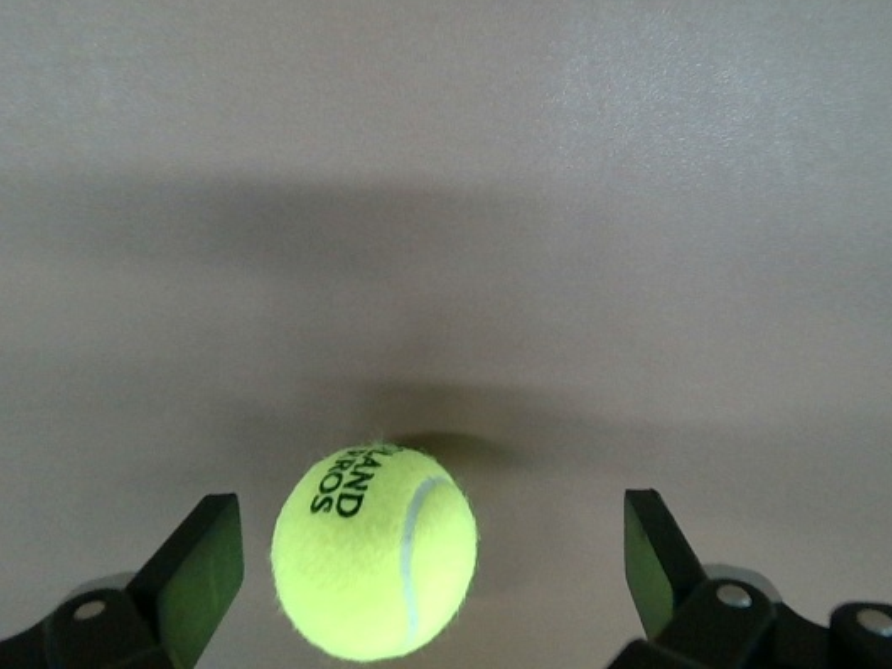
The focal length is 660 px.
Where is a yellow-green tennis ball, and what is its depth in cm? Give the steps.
Location: (373, 555)
Endpoints: (272, 553), (476, 553)
Size in the image = 476 - 272 = 204 px
Real size ≈ 6.4 cm
Distance = focal length * real size / size in the image = 660 * 6.4 / 204 = 20.7 cm
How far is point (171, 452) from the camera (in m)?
0.254
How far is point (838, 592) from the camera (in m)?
0.248
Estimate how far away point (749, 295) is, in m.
0.232
